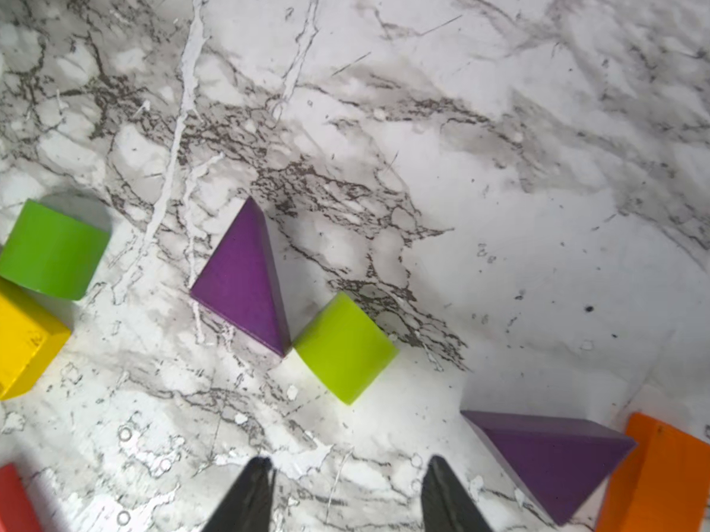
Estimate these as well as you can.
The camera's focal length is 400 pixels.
Input: Looking from the gripper camera, is the purple triangle at x=552, y=461 or the lime stub at x=345, y=347 the one closer to the fingertips?
Output: The lime stub
Input: In what sideways direction, relative to this photo, does the orange bar at x=644, y=522 have to be moved to line up with the gripper?
Output: Left
Input: How should the gripper move sideways to get away from the green stub at x=51, y=258: to the left or to the right?
Output: Right
